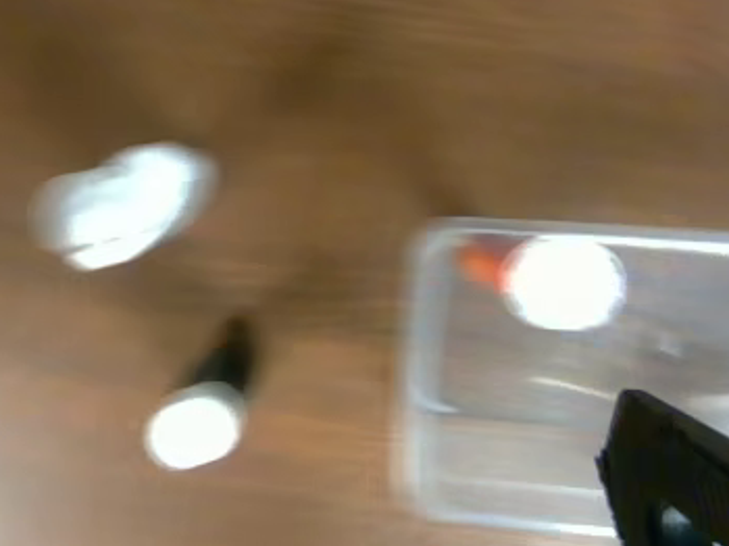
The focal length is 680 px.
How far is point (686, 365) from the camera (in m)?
0.383
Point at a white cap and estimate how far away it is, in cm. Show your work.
Pixel: (194, 428)
Edges: (184, 391), (207, 462)
Size in the image = √((207 − 184)² + (462 − 391)²) = 75 px
Real size ≈ 3.1 cm
Depth = focal length × real size ÷ size in the image = 680 × 3.1 ÷ 75 = 28.1 cm
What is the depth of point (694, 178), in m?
0.382
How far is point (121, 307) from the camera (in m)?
0.395
